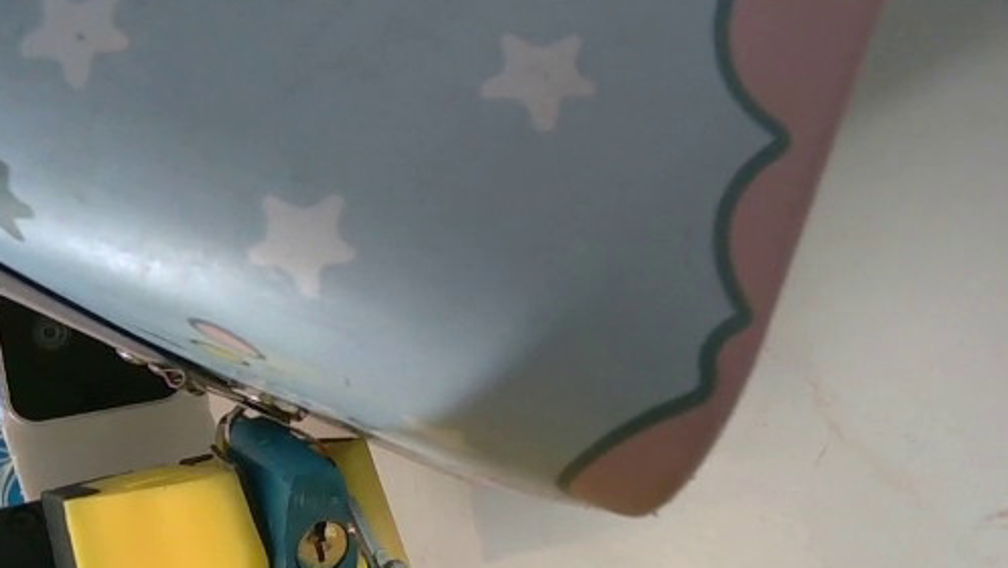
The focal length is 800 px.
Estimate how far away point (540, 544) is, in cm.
34.7
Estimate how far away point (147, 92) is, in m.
0.063
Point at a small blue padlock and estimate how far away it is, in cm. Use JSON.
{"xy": [282, 491], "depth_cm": 11.2}
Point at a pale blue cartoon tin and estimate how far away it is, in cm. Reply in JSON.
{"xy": [372, 122], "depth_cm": 6.1}
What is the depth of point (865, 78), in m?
0.151
